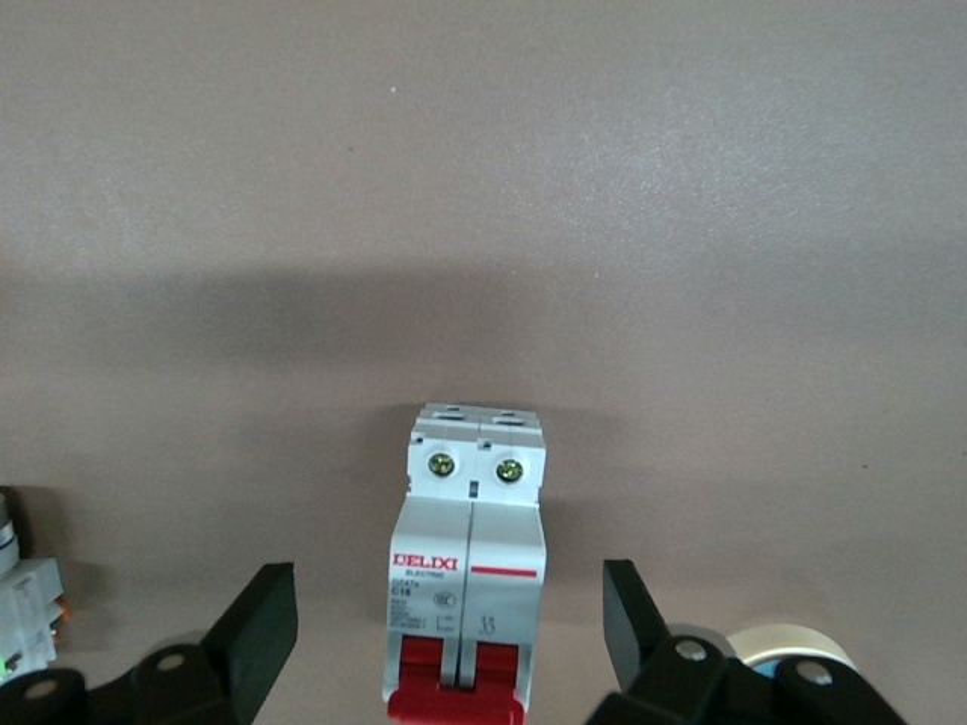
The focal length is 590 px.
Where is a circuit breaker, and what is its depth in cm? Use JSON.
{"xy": [469, 573], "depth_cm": 13.8}
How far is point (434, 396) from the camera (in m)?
0.19
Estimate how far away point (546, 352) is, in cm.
19.0
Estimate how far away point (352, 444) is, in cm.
19.9
